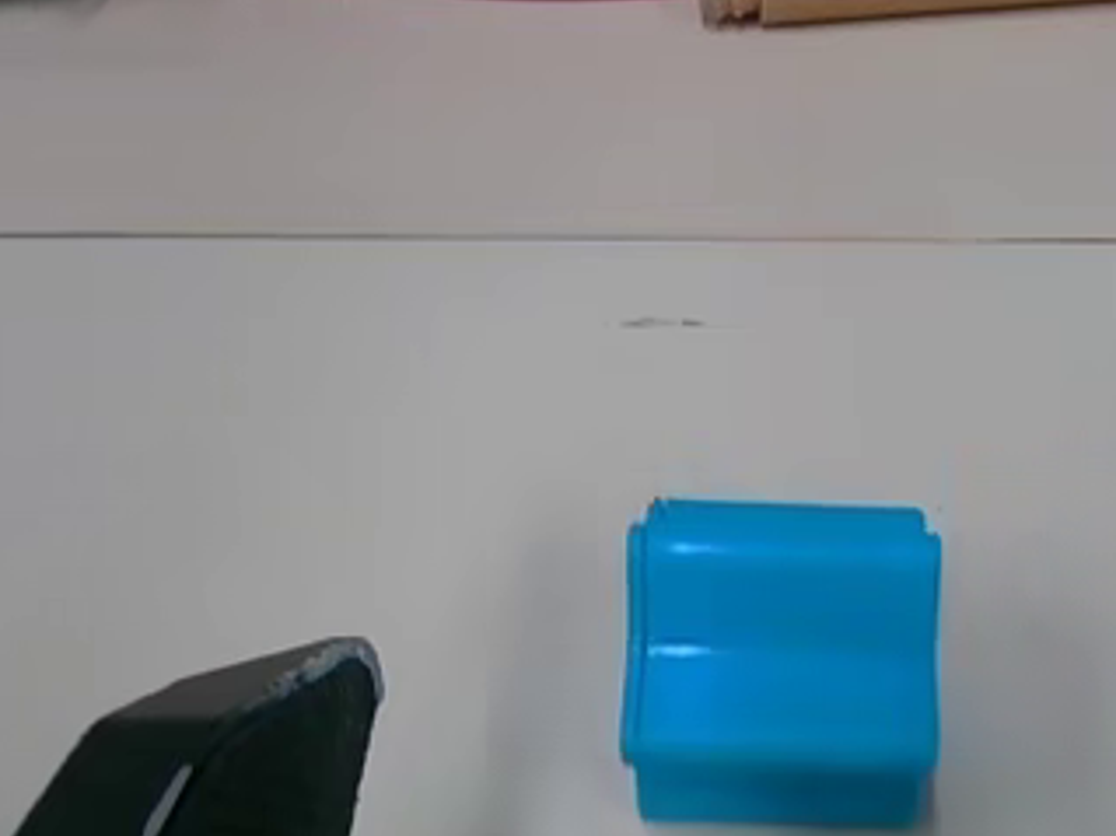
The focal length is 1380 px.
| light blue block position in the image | [781, 659] |
